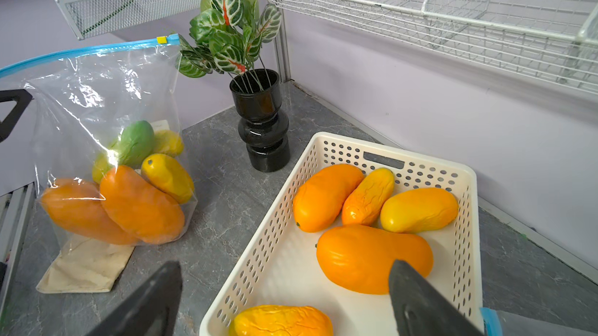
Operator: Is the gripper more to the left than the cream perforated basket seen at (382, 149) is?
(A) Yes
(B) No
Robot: A
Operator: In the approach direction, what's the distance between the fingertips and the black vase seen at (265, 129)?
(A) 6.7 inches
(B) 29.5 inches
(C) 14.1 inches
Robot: C
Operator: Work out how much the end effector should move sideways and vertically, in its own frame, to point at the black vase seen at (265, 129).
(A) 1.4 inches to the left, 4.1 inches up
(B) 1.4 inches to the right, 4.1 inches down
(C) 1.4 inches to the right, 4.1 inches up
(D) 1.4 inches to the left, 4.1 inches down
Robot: D
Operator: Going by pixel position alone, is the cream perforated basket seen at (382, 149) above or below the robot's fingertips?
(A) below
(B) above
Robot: B
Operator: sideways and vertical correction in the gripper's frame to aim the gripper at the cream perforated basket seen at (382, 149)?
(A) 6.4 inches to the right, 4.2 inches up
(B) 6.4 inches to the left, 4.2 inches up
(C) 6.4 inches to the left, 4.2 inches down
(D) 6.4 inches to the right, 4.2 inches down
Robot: D
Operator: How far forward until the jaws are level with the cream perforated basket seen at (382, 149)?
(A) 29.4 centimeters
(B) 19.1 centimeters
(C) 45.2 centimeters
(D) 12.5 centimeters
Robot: A
